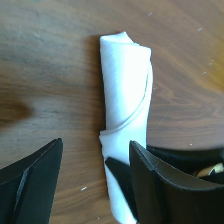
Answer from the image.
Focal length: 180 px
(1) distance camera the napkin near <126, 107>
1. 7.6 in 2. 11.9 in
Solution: 1
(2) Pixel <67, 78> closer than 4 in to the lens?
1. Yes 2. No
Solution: 2
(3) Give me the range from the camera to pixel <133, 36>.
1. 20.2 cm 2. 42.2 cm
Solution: 1
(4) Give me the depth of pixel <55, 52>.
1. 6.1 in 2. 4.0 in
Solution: 1
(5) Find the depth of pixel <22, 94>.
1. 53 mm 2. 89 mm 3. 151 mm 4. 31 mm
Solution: 3
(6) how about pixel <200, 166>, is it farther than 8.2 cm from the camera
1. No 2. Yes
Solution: 2
